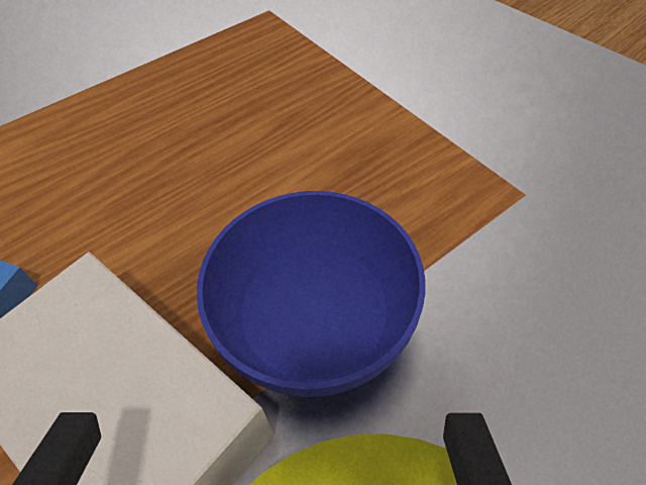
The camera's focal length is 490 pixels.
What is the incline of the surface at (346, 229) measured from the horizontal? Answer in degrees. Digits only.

62

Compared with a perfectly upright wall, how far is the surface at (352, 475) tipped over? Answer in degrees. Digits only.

90

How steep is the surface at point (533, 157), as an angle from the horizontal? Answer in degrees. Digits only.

0

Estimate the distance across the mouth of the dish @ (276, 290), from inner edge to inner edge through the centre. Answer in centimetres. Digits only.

7.4

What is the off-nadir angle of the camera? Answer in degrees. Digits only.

36

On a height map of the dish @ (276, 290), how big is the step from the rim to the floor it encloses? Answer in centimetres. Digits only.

2.3

